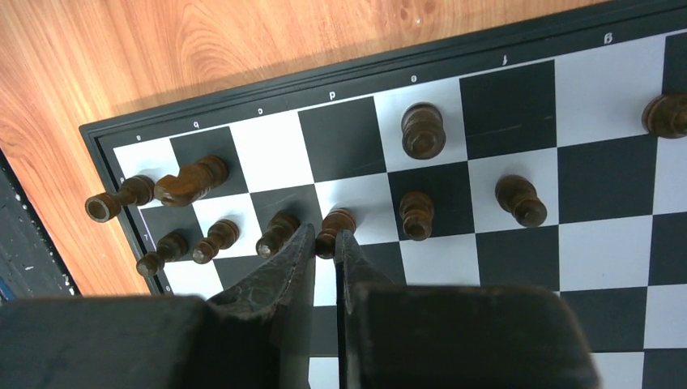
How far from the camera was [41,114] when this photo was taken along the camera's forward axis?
213 millimetres

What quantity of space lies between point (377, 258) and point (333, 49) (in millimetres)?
105

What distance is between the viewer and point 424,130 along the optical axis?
10.7 centimetres

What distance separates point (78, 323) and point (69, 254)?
11.00 inches

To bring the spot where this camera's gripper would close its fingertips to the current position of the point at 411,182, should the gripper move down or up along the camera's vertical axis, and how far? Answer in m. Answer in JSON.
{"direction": "up", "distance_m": 0.022}

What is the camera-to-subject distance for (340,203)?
0.170 meters

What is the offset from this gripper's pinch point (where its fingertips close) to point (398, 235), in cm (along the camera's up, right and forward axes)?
(-0.3, 3.4, 2.1)

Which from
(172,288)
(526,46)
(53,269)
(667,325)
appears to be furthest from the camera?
(53,269)

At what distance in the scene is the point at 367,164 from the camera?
161 mm

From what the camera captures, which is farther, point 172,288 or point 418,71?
point 172,288

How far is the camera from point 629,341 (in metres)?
0.166

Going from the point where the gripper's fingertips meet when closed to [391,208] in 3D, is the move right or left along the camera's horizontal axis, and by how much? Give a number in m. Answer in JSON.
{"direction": "right", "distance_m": 0.031}

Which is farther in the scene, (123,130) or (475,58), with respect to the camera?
(123,130)

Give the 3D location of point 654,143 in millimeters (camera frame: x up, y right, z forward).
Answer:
(19, 124, 136)

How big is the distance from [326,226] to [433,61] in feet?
0.276

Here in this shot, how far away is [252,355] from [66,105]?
0.228 metres

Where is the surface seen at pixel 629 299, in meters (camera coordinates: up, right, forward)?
(-0.049, 0.134, 0.159)

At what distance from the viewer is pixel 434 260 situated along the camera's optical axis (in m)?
0.171

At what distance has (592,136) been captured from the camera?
0.139 meters

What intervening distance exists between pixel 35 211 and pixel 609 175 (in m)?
0.343

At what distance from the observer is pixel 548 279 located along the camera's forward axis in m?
0.163

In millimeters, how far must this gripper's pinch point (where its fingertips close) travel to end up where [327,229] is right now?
7

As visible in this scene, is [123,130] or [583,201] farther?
[123,130]

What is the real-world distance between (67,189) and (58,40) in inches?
3.67

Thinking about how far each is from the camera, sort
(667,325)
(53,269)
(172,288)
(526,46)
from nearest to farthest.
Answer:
1. (526,46)
2. (667,325)
3. (172,288)
4. (53,269)

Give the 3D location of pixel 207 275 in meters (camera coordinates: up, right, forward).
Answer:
(-0.049, -0.078, 0.203)

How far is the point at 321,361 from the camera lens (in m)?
0.209
